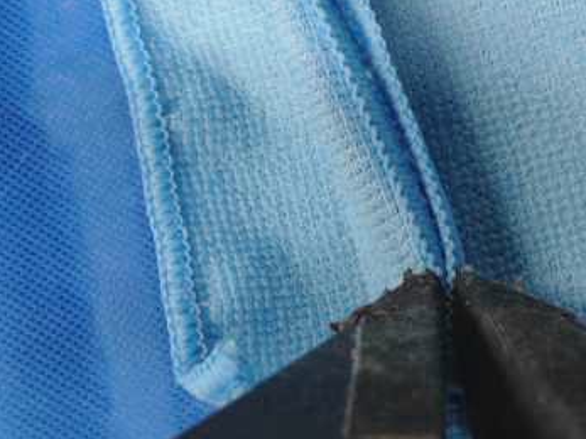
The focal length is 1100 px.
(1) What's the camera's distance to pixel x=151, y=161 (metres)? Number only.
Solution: 0.186
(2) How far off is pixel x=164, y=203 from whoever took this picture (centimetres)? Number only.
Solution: 18.4
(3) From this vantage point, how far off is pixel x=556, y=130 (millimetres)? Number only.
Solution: 174
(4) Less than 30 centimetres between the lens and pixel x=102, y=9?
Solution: yes
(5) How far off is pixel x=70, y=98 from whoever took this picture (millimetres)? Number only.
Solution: 197
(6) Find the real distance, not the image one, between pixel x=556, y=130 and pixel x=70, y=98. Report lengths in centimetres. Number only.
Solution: 8.5
